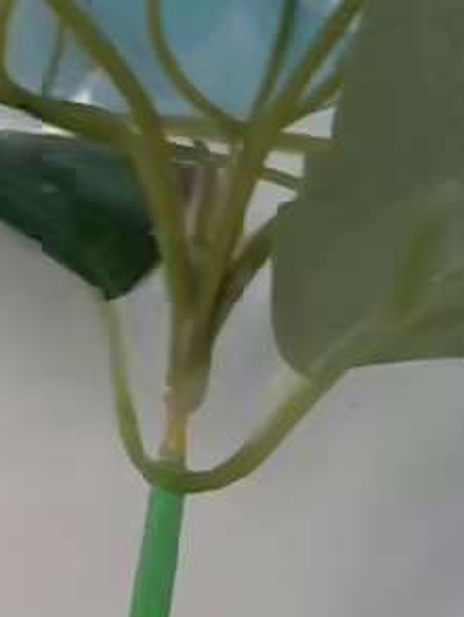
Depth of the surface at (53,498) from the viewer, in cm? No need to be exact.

approx. 16 cm

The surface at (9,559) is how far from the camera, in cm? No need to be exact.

approx. 16 cm

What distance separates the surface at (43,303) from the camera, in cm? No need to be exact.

approx. 18 cm

